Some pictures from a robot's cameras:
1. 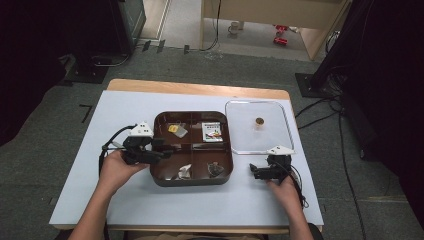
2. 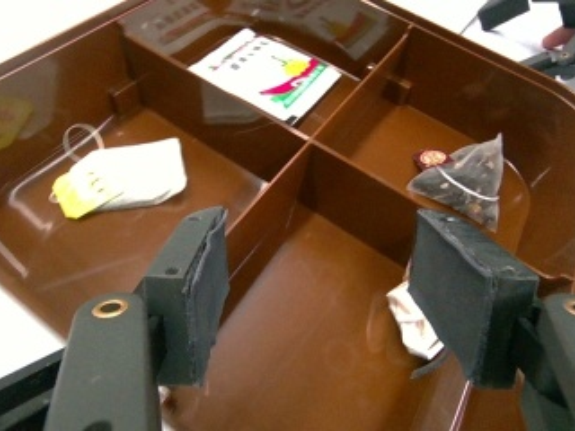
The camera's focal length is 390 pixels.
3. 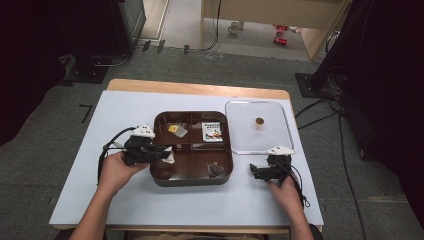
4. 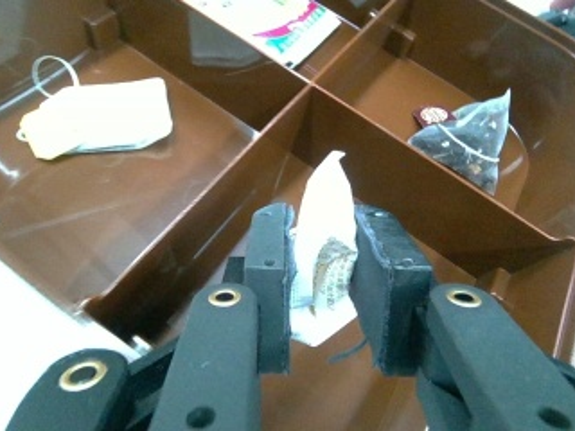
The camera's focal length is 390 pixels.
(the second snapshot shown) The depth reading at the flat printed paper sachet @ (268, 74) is 26.4 cm.
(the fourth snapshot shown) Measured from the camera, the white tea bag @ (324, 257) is 9.2 cm away.
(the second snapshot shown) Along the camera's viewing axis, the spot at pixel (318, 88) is 26.7 cm out.
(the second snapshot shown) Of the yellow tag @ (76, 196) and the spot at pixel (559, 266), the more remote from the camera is the yellow tag @ (76, 196).
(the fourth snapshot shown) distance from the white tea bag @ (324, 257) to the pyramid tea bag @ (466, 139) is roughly 15.7 cm
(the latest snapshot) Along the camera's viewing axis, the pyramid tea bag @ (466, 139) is 21.1 cm out.
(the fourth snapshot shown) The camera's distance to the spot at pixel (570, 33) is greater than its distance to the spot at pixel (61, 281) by 10.9 cm.
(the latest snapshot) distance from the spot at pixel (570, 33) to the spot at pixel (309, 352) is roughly 27.8 cm
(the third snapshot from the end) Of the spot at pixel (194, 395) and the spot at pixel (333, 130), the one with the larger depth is the spot at pixel (333, 130).
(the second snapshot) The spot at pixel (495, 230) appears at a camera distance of 22.8 cm.
